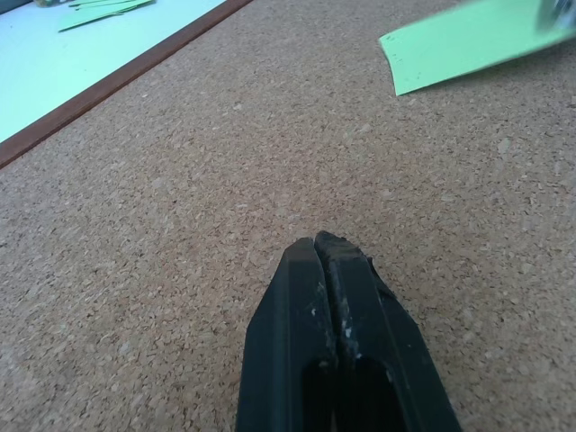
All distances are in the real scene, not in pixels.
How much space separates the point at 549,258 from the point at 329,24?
0.567 ft

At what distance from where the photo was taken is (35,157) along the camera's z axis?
0.547 ft

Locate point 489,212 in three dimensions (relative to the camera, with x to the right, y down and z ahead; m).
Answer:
(0.062, -0.002, 0.107)

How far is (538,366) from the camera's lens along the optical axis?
8.0 cm

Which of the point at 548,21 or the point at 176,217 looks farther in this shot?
the point at 548,21

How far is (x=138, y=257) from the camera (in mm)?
118

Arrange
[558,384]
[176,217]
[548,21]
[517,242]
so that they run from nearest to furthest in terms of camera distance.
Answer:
[558,384], [517,242], [176,217], [548,21]

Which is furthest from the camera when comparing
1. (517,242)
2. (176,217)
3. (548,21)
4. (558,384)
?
(548,21)

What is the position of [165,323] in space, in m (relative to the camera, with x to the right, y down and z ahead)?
(-0.036, 0.031, 0.102)

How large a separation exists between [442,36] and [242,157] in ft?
0.381

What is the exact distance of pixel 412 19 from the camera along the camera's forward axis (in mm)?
193

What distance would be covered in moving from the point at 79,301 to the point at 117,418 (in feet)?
0.135

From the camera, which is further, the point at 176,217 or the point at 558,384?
the point at 176,217

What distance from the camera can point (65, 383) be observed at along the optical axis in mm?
96

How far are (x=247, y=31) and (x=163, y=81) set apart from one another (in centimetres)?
6.6

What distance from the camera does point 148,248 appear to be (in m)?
0.120

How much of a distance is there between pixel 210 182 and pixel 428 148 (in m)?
0.083

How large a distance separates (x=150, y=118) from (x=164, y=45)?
8.3 centimetres

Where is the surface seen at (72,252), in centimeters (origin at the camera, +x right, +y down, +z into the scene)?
(-7.7, 1.2, 12.5)

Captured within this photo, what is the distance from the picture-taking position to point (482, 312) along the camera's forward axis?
0.090m

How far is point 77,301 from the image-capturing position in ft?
0.365

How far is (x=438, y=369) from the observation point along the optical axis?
0.083m
